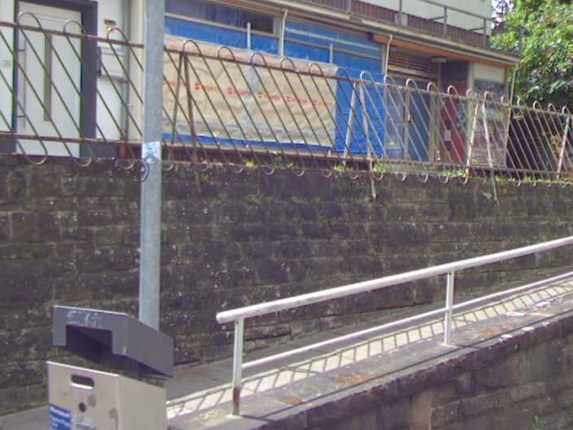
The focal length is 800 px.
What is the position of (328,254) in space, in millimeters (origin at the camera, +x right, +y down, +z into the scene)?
(371, 336, 7146)

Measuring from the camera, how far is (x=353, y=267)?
24.0 feet

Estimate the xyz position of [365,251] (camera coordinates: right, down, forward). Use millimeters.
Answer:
(731, 325, 7479)

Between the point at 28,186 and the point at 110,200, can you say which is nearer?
the point at 28,186

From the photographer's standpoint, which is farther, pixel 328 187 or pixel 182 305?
pixel 328 187

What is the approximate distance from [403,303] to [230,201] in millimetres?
2223

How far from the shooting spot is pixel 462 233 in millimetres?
8518

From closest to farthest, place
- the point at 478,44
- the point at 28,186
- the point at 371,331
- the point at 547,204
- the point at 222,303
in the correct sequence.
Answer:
the point at 28,186, the point at 222,303, the point at 371,331, the point at 547,204, the point at 478,44

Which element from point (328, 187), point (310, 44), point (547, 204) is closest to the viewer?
point (328, 187)

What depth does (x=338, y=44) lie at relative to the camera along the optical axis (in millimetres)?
14856

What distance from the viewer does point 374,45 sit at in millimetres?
15607

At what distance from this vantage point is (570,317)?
16.6ft

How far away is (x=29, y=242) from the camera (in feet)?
17.3

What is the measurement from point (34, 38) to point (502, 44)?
11030 millimetres

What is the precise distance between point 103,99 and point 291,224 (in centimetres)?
598

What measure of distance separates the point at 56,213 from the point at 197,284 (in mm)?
1306

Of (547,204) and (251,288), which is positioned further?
(547,204)

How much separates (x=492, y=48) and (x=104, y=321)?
1443 centimetres

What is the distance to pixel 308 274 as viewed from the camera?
6963 mm

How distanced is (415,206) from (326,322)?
1704mm

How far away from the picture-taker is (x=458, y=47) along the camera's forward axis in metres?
17.2

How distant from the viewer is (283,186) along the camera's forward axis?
22.5 ft

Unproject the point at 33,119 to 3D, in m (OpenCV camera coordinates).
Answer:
(-3.64, -1.33, 11.42)
